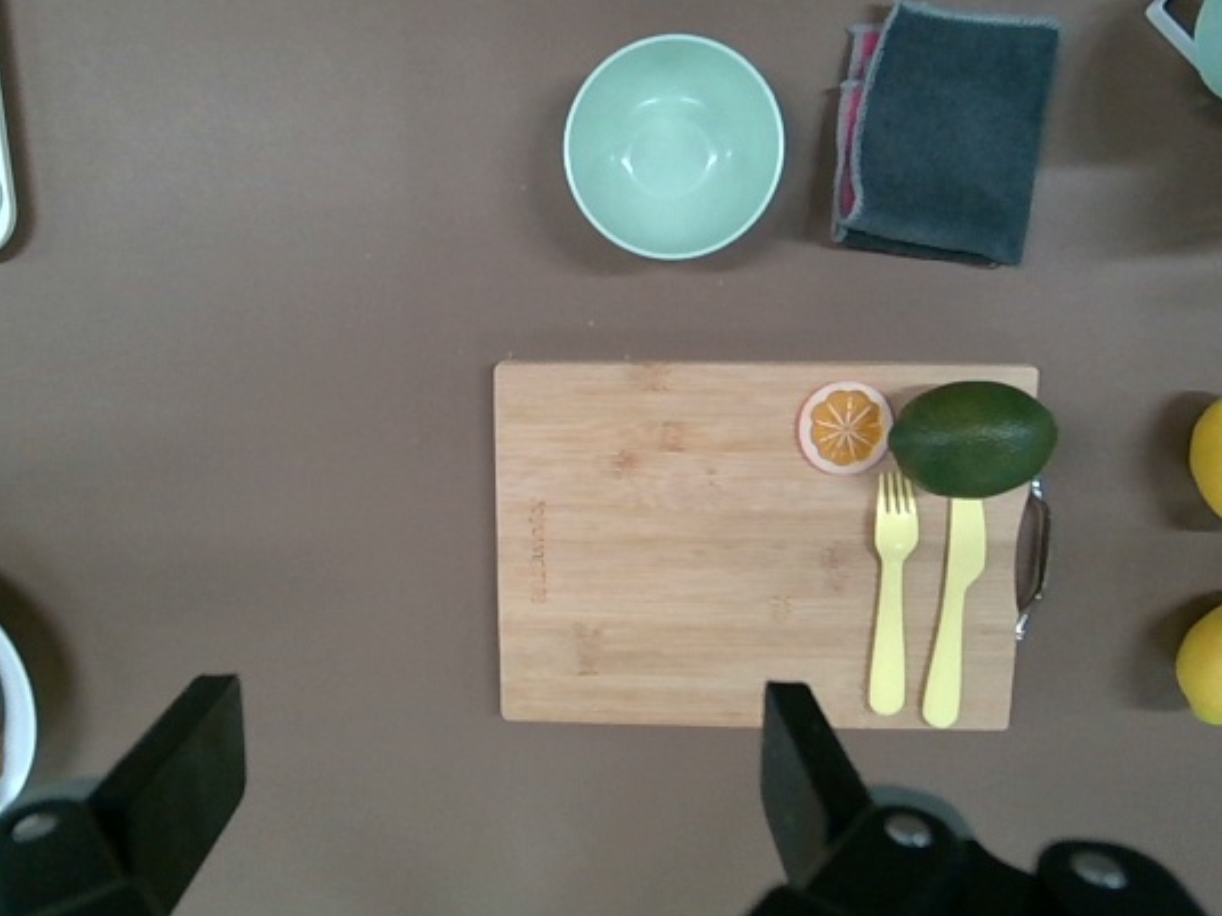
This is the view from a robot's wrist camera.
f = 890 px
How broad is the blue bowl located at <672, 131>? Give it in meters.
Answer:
About 0.122 meters across.
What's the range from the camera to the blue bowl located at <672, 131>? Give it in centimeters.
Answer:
Its depth is about 52.6 centimeters.
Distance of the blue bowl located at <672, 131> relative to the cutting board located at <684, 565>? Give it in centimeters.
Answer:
approx 26.9 centimeters
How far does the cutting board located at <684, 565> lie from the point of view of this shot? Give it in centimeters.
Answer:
Close to 56.5 centimeters.
